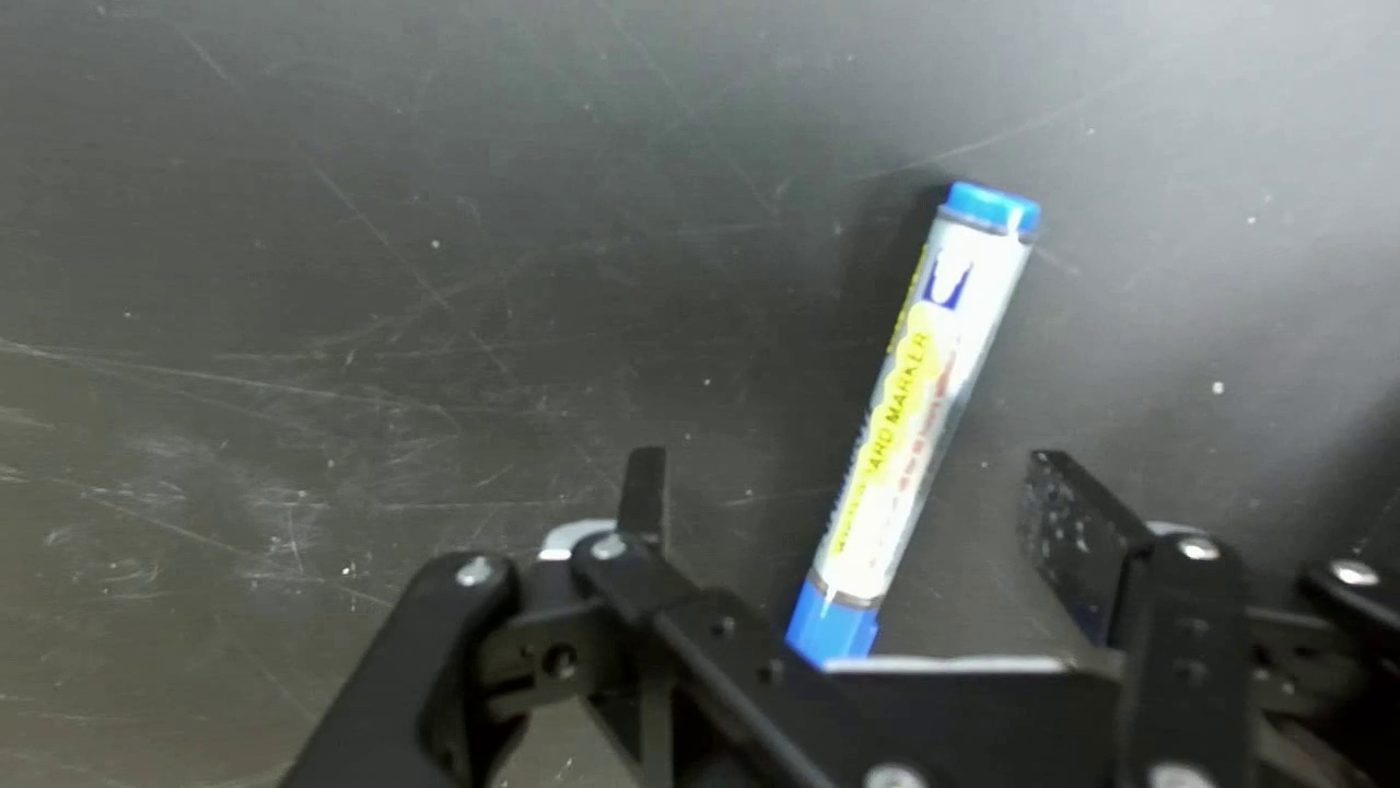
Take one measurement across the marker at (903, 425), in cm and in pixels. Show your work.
Real size ≈ 1.7 cm
Endpoints: (868, 411), (947, 443)
Apparent size = √((947 − 868)² + (443 − 411)²) = 85 px
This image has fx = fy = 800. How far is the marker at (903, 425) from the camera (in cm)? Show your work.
Distance = focal length × real size / apparent size = 800 × 1.7 / 85 = 16.0 cm
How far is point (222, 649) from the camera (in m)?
0.21
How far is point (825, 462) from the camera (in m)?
0.19
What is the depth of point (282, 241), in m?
0.17
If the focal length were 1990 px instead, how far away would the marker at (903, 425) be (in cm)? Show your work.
Distance = focal length × real size / apparent size = 1990 × 1.7 / 85 = 39.8 cm
